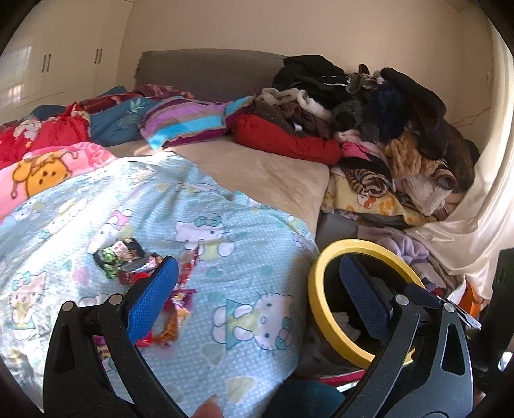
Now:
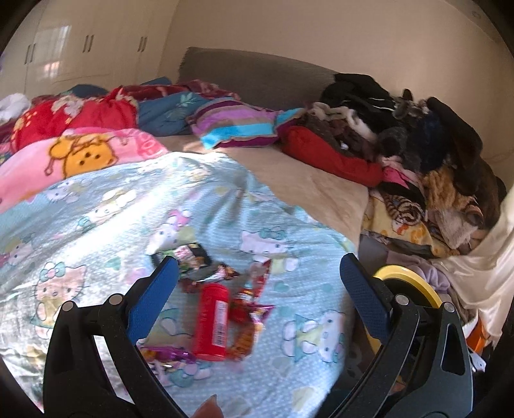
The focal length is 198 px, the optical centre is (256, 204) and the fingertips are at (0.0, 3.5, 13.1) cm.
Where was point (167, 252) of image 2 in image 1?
[107, 249]
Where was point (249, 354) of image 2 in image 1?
[176, 341]
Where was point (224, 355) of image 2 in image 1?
[151, 340]
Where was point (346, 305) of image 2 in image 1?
[292, 287]
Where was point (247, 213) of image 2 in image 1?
[184, 205]
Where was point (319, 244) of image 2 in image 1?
[258, 225]
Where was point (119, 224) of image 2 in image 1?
[70, 231]
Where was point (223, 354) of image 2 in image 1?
[149, 340]
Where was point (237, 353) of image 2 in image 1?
[164, 339]
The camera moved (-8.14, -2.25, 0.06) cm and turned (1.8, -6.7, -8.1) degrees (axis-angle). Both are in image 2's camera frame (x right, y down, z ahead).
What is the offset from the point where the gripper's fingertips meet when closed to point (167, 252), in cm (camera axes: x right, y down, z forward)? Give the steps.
In image 1: (107, 249)
Lens distortion: too large to triangulate
Depth by eye ≈ 25.1 cm
Right of the camera ≈ -12.4 cm
Down from the camera ≈ 6.7 cm
Offset = (right, down, depth) - fingertips = (-12.4, 6.7, 25.1) - (0.0, 3.5, 13.1) = (-12.4, 3.2, 12.0) cm
Between the fingers? no
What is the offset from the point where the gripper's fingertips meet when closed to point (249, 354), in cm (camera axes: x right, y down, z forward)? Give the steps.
In image 1: (176, 341)
Lens distortion: too large to triangulate
Depth by eye ≈ 17.1 cm
Right of the camera ≈ -0.8 cm
Down from the camera ≈ 16.4 cm
Offset = (right, down, depth) - fingertips = (-0.8, 16.4, 17.1) - (0.0, 3.5, 13.1) = (-0.8, 12.9, 4.0) cm
Between the fingers? no
